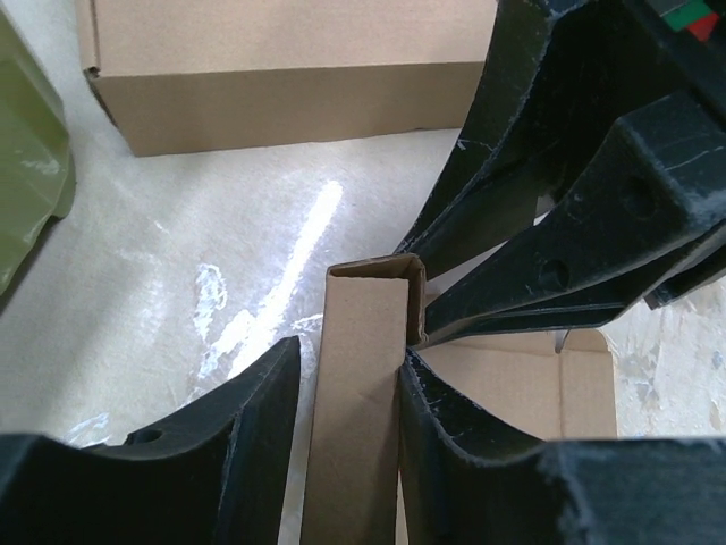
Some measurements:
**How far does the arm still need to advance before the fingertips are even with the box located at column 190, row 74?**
~87 mm

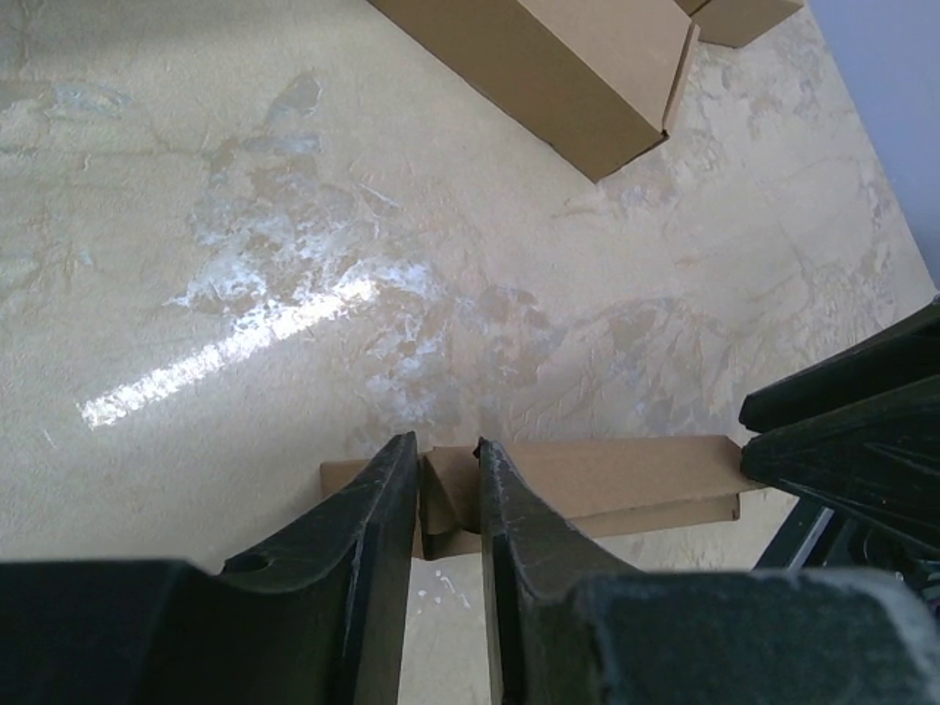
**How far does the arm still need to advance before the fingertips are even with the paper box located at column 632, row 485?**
~5 mm

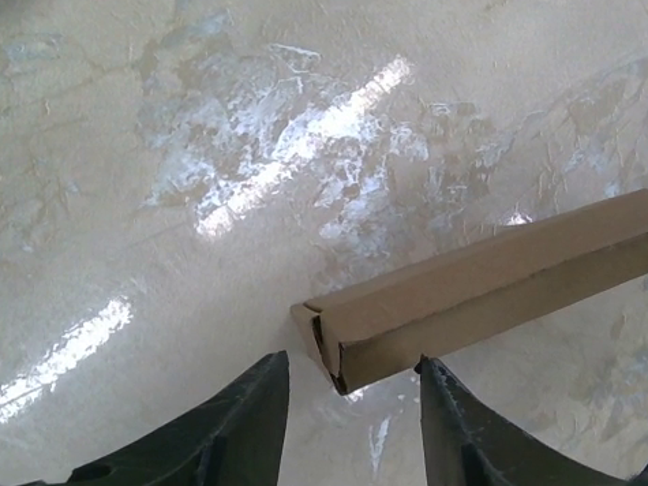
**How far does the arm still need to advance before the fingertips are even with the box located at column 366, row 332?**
~12 mm

